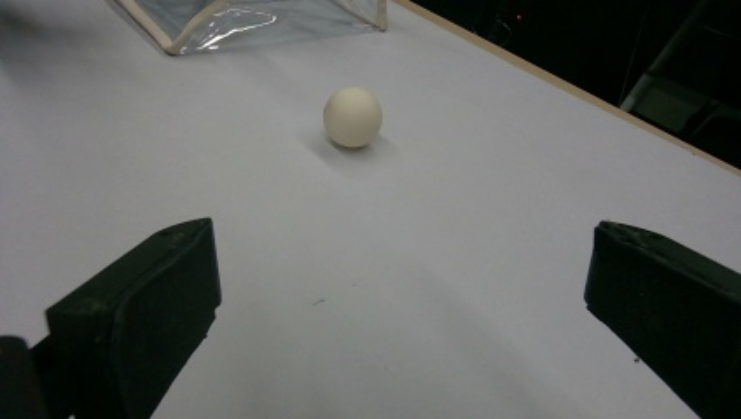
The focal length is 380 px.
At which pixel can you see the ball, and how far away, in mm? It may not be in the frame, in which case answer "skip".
(352, 116), 239mm
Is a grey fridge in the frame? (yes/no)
no
